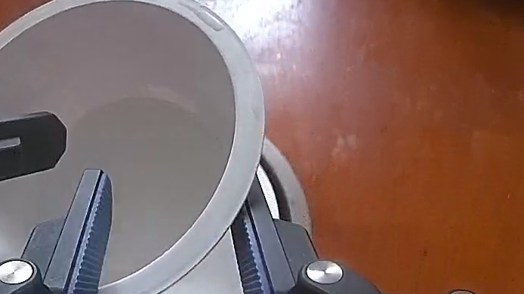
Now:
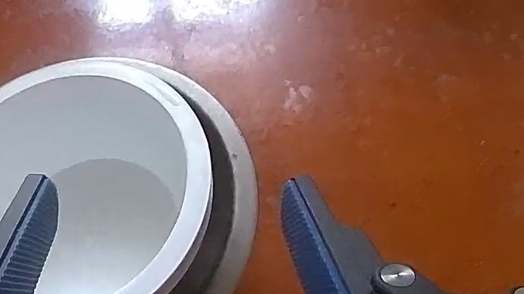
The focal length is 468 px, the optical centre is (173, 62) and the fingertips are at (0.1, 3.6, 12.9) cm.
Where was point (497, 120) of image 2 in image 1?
[523, 175]
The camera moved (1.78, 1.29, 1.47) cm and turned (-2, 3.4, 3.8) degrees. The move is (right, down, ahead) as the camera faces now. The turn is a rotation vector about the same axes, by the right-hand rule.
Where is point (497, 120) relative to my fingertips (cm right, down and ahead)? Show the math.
In image 1: (523, 175)
Lens distortion: too large to triangulate
Depth ≈ 19.7 cm
Right of the camera ≈ 16.6 cm
Down from the camera ≈ 3.0 cm
Offset = (right, down, depth) − fingertips = (16.6, 3.0, 19.7) − (0.1, 3.6, 12.9) = (16.5, -0.6, 6.8) cm
Would closing now pinch that exact spot? no
